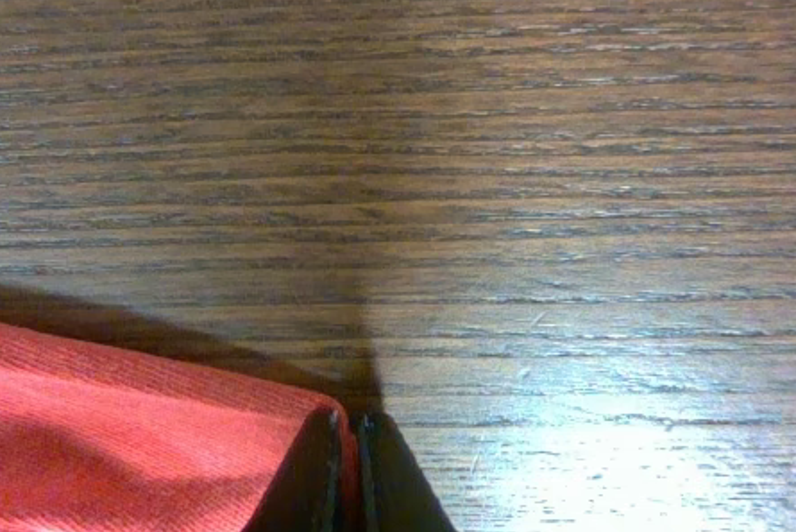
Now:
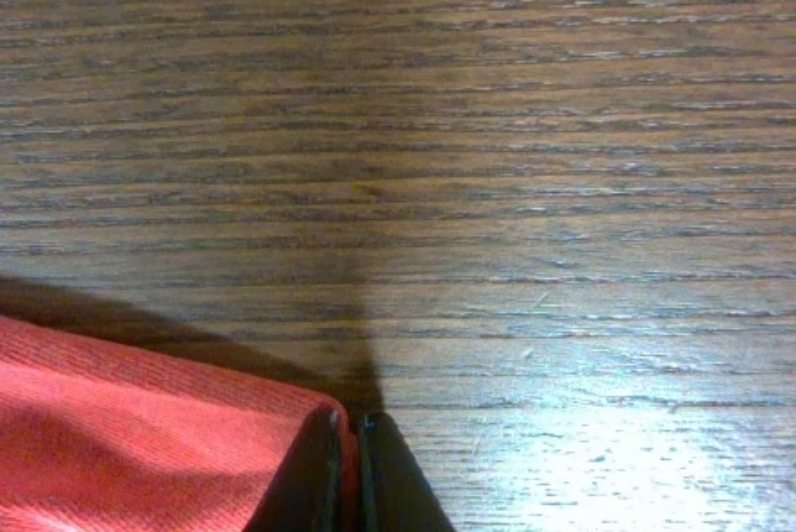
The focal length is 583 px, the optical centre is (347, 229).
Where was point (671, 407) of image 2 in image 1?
[667, 425]
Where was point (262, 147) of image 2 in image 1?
[263, 170]
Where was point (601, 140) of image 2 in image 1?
[596, 164]
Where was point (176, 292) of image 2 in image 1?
[178, 312]
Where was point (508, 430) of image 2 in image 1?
[506, 448]
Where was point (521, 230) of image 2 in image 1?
[518, 251]
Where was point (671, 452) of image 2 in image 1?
[668, 470]
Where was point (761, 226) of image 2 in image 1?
[753, 248]
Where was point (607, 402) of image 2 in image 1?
[604, 420]
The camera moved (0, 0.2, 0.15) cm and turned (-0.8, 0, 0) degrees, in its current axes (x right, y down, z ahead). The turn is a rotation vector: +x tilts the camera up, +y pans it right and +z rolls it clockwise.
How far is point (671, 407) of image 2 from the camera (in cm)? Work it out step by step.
Same point in image 1: (667, 425)
Lens distortion: small
Without the rotation = (667, 425) rotated by (0.8, 0, 0) degrees = (666, 416)
Shift in y = 416 - 407 = 9 px, too small to triangulate
Depth: about 9.4 cm
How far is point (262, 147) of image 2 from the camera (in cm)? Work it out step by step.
Same point in image 1: (263, 170)
Lens distortion: small
Without the rotation = (263, 170) rotated by (0.8, 0, 0) degrees = (263, 162)
Shift in y = 162 - 147 = 15 px
Pixels from centre = 162 - 229 = -67 px
Depth = (focal length * move down - pixels from centre * move ahead) / shift = (583 * 0.2 - (-67) * 0.15) / 15 = (116.6 - (-10.05)) / 15 = 126.65 / 15 = 8.4 cm
